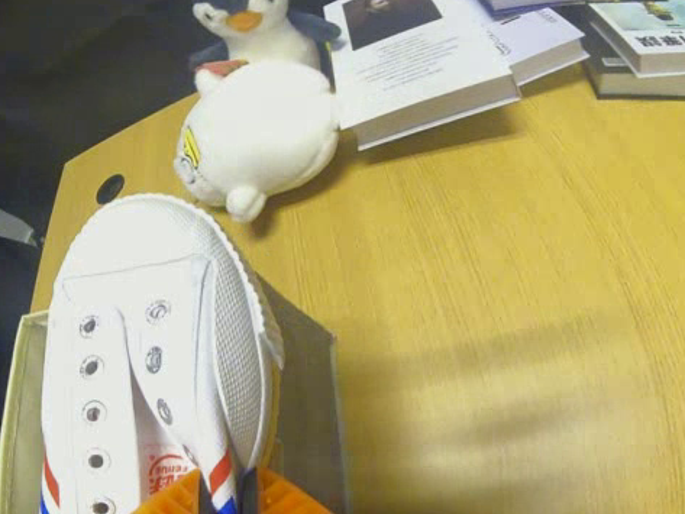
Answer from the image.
Going straight from the worktop at (x=591, y=329) to the white shoe at (x=152, y=364) covers 32 centimetres.
In this image, the depth of the white plush toy at (x=255, y=138) is roughly 42 centimetres.
Looking through the camera, the white shoe at (x=152, y=364) is about 14 centimetres away.
When the penguin toy at (x=249, y=13) and the worktop at (x=591, y=329) are compared by camera distance, the farther is the penguin toy.
The depth at the spot at (x=553, y=54) is 40 centimetres.
From the viewpoint of this photo, the spot at (x=454, y=161) is 44 centimetres away.
Seen from the camera, the spot at (x=391, y=123) lies at a depth of 42 centimetres.
From the viewpoint of this photo, the spot at (x=367, y=300) is 41 centimetres away.
